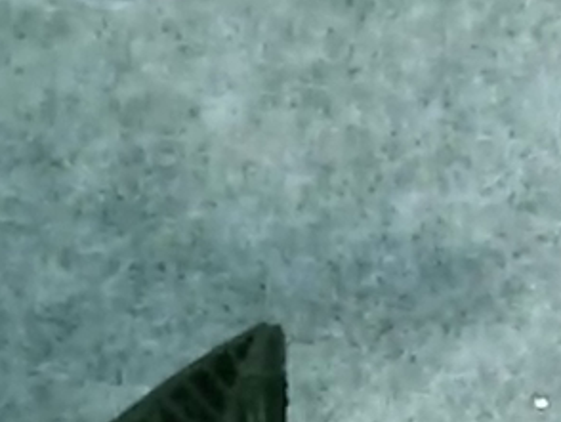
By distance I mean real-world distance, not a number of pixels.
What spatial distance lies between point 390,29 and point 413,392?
60 millimetres

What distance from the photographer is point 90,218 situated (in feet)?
0.461

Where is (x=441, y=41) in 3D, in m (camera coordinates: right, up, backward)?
(0.026, 0.028, -0.138)

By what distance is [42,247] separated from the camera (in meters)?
0.141

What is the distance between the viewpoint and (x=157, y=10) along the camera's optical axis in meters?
0.139

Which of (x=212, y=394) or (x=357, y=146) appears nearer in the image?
(x=212, y=394)

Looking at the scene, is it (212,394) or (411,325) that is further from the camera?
(411,325)

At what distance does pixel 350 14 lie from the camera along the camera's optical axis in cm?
13.8

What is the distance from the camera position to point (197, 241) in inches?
5.54

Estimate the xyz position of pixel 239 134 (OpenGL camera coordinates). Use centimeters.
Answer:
(-0.7, 1.2, -13.9)

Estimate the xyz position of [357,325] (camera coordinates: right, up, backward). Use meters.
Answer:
(0.013, -0.019, -0.142)

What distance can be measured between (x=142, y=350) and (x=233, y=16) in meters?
0.056

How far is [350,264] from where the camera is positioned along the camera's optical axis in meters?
0.141

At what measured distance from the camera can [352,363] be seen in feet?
0.466

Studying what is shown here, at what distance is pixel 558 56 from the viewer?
0.138m

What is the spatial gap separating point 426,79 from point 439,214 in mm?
22

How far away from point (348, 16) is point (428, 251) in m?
0.041

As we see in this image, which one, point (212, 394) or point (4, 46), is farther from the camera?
point (4, 46)

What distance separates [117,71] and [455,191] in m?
0.058

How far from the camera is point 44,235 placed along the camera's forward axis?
141mm
